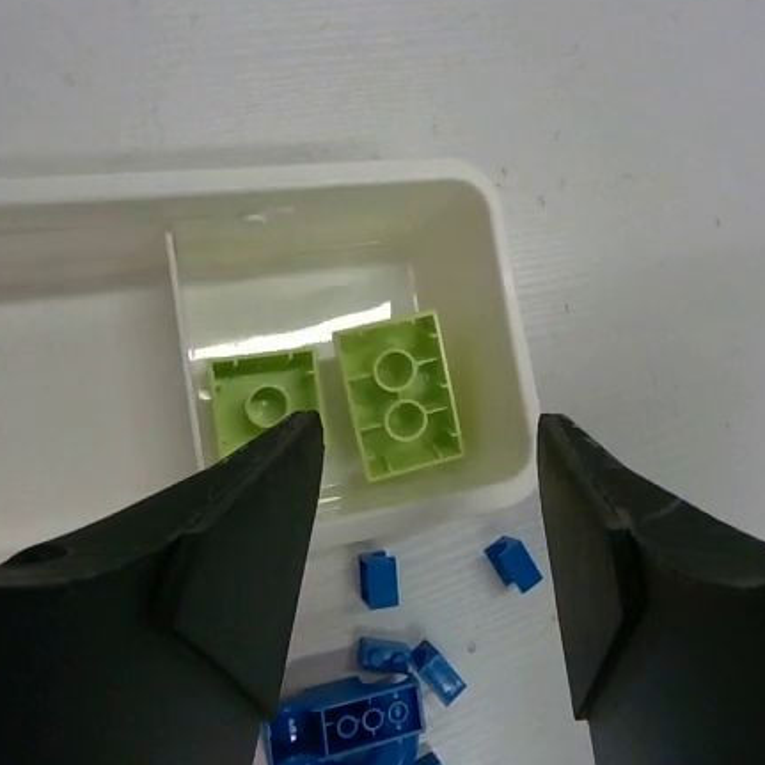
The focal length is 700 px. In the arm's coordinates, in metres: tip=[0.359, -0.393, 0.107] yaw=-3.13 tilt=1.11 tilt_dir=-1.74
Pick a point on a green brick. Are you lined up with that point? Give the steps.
Green brick: pixel (393, 361)
Where the gripper would land if it went straight down: (373, 446)
Offset right in the picture: about 0.005 m
Offset up in the picture: about 0.027 m
Picture right, in the arm's axes = (cos(yaw), sin(yaw)) = (cos(-3.13), sin(-3.13)) = (-1.000, -0.012)
Picture up, in the arm's axes = (-sin(yaw), cos(yaw)) = (0.012, -1.000)
Move = offset right * picture right + offset up * picture up = 0.005 * (-1.000, -0.012) + 0.027 * (0.012, -1.000) = (-0.005, -0.027) m
Goal = tip + move = (0.359, -0.393) + (-0.005, -0.027) = (0.354, -0.420) m
Distance to move = sqrt((-0.005)^2 + (-0.027)^2) = 0.027 m
Lined up (within 0.02 m)? 0.027 >= 0.02, so no
